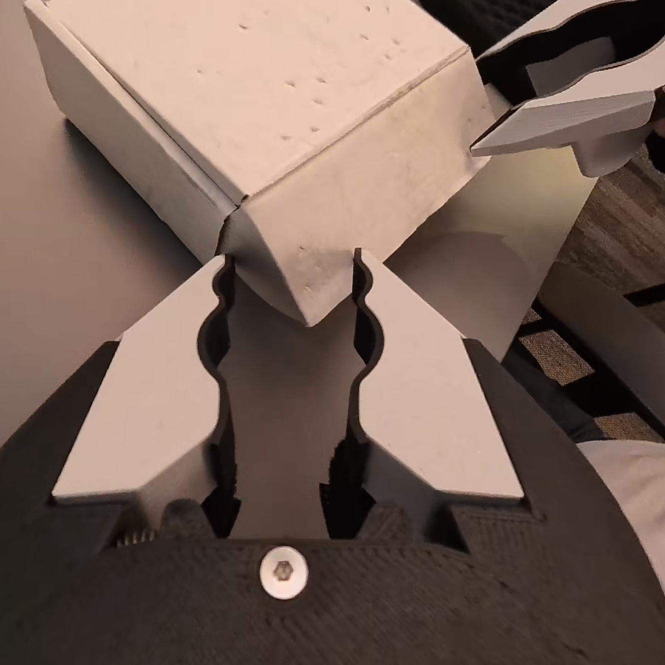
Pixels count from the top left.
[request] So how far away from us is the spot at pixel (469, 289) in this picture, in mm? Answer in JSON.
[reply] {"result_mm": 231}
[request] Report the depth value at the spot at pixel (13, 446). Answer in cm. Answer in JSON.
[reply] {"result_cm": 6.7}
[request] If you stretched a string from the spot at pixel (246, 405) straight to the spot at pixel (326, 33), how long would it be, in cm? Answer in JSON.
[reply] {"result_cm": 15.9}
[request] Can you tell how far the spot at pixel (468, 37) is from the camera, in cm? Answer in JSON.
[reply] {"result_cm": 28.0}
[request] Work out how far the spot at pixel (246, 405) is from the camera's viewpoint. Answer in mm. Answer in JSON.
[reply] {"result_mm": 170}
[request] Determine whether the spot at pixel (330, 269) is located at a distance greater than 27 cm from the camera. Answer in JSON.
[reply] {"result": false}
